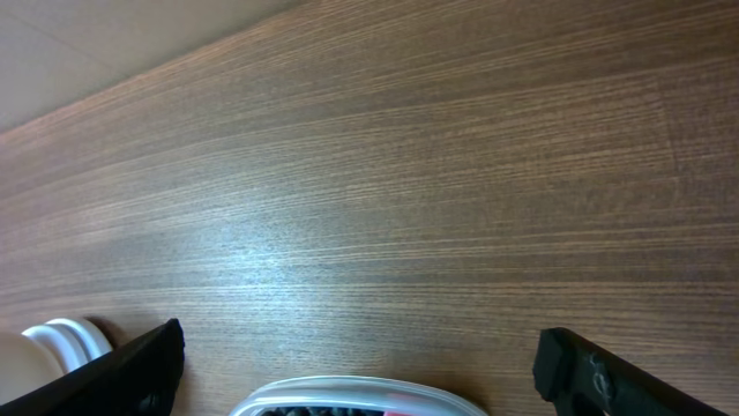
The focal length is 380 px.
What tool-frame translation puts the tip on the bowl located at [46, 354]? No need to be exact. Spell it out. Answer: Two hundred seventy-six millimetres to the left, one hundred seventy-seven millimetres down and one hundred sixty-four millimetres forward
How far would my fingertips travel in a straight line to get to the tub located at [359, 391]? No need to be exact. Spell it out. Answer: Ninety-nine millimetres
